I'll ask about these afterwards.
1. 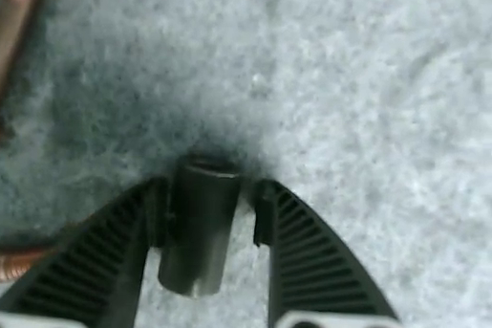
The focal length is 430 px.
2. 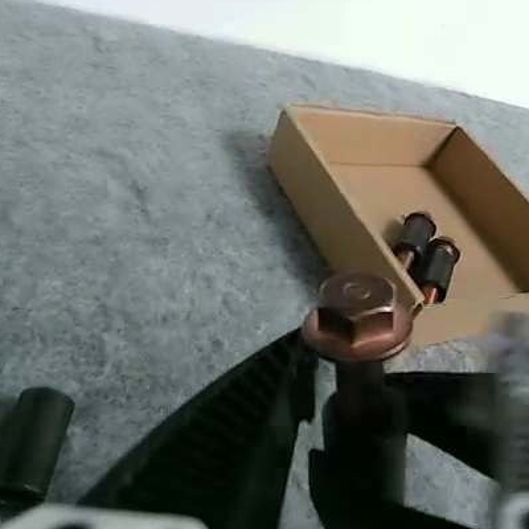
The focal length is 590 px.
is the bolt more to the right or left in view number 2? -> Right
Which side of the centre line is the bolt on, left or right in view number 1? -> Left
